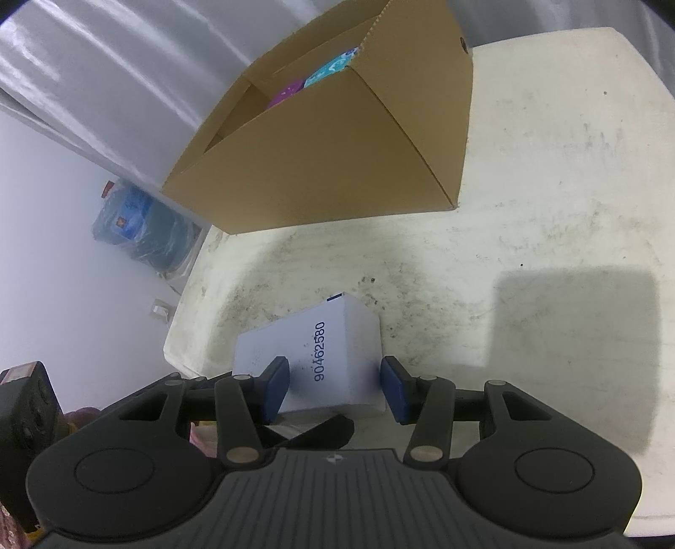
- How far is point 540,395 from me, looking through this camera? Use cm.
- 11.2 centimetres
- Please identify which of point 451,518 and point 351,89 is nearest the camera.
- point 451,518
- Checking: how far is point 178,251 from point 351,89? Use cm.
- 116.5 centimetres
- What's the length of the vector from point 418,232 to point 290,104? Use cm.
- 10.8 centimetres
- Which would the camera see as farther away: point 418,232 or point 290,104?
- point 418,232
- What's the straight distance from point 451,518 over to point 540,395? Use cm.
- 9.9 centimetres
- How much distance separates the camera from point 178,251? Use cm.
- 110.5 centimetres
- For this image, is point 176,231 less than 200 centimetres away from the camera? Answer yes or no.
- yes
